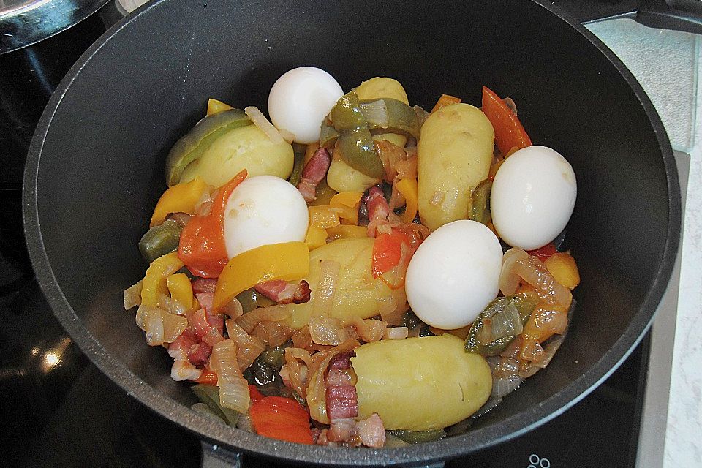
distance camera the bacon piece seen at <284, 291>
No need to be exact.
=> 19 in
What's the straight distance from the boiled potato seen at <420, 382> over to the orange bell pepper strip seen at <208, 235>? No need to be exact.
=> 6 in
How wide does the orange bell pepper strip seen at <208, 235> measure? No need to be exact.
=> 1 in
